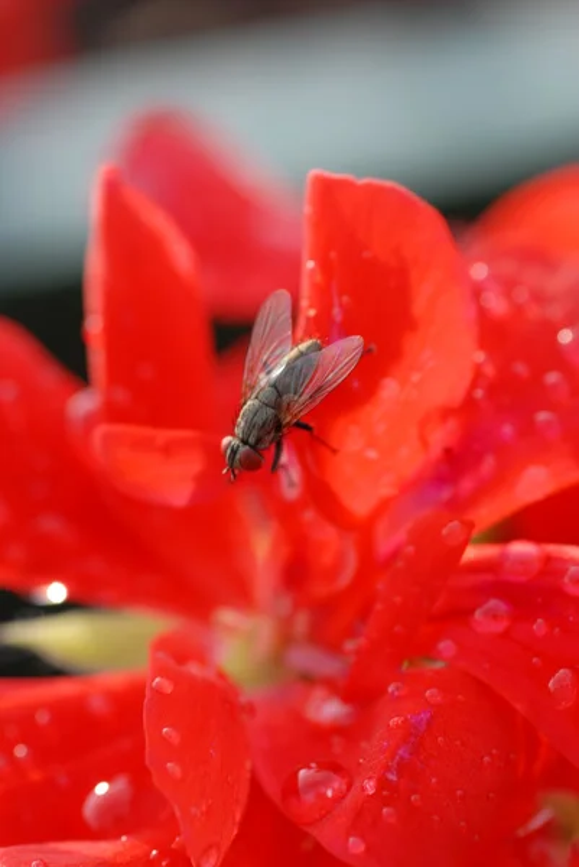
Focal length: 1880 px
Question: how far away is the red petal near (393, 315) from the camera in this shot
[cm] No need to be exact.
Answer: 8 cm

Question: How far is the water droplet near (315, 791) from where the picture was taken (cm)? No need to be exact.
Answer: 8 cm

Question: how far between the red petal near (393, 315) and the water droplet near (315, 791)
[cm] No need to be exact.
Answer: 2 cm

